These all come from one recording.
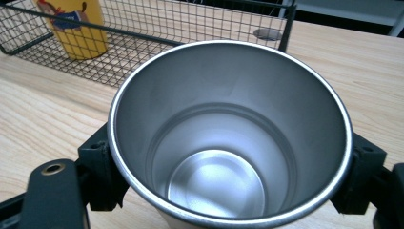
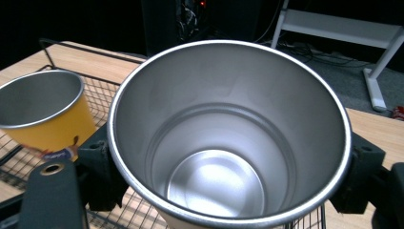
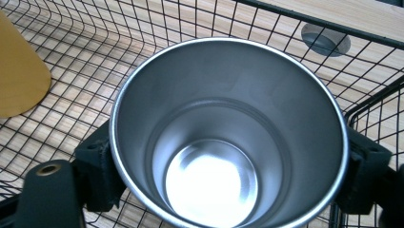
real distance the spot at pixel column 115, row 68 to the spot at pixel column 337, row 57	0.212 m
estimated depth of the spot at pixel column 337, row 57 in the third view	0.201 m
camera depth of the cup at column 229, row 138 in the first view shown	0.120 m
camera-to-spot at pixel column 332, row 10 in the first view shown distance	1.417 m
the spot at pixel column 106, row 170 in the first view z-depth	0.067 m
